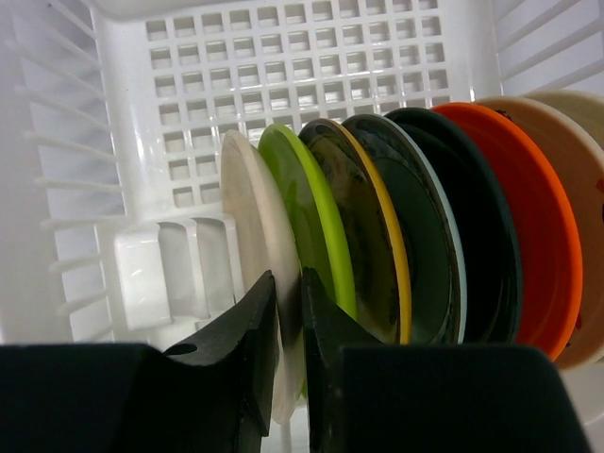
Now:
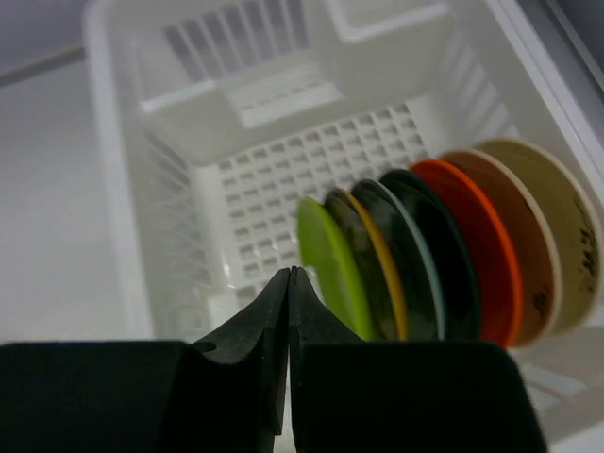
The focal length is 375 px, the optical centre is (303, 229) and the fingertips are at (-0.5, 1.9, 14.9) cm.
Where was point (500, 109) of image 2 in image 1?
[590, 42]
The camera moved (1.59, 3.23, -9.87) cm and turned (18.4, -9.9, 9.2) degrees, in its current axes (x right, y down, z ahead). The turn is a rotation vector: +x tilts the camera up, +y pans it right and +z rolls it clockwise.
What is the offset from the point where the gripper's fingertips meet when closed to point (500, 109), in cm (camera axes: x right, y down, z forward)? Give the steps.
Match in image 1: (590, 42)
Lens distortion: small
Corrected for the turn = (590, 42) rotated by (-18.4, 9.9, -9.2) degrees = (635, 112)
Shift in x = 635 - 500 = 135 px
Pixels from centre = 635 - 303 = 332 px
Depth = (focal length * move right - pixels from centre * move ahead) / shift = (375 * 1.59 - 332 * (-9.87)) / 135 = (596.25 - (-3276.84)) / 135 = 3873.09 / 135 = 28.7 cm
Right of the camera ≈ 15.3 cm
Down from the camera ≈ -9.3 cm
From the fingertips = (right, down, depth) - fingertips = (15.3, -9.3, 28.7) - (-0.5, 1.9, 14.9) = (15.8, -11.2, 13.8) cm
Is that point where the fingertips would close? no
